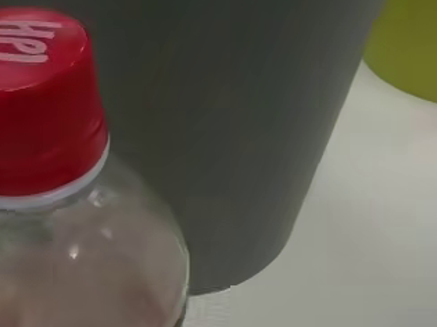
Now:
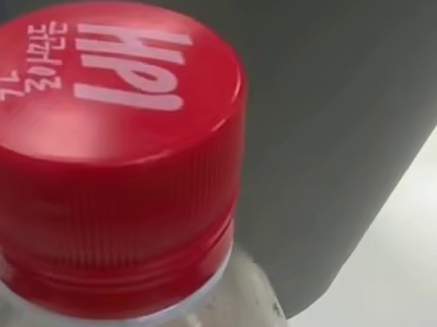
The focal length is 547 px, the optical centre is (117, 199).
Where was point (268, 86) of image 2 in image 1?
[183, 69]
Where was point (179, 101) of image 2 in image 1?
[46, 57]
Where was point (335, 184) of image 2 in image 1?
[258, 151]
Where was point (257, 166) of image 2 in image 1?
[188, 138]
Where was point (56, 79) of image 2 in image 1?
out of view
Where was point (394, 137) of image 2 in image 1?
[302, 108]
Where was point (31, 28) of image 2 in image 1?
out of view
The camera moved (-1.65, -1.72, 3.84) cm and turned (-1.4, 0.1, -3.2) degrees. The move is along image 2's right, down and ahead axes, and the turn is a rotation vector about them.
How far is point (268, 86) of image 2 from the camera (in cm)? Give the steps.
Same point in image 1: (183, 69)
Lens distortion: small
Corrected for the turn = (183, 69) rotated by (1.4, -0.1, 3.2) degrees = (190, 59)
Parallax in x = 190 − 268 = -78 px
Pixels from centre = 190 − 117 = 73 px
Depth = (focal length × move right − pixels from centre × move ahead) ÷ parallax = (547 × (-1.65) − 73 × 3.84) ÷ (-78) = (-902.55 − 280.32) ÷ (-78) = -1182.87 ÷ (-78) = 15.2 cm
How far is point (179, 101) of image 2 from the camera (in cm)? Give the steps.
Same point in image 1: (46, 57)
Lens distortion: small
Corrected for the turn = (46, 57) rotated by (1.4, -0.1, 3.2) degrees = (53, 39)
Parallax in x = 53 − 179 = -126 px
Pixels from centre = 53 − 117 = -64 px
Depth = (focal length × move right − pixels from centre × move ahead) ÷ parallax = (547 × (-1.65) − (-64) × 3.84) ÷ (-126) = (-902.55 − (-245.76)) ÷ (-126) = -656.79 ÷ (-126) = 5.2 cm
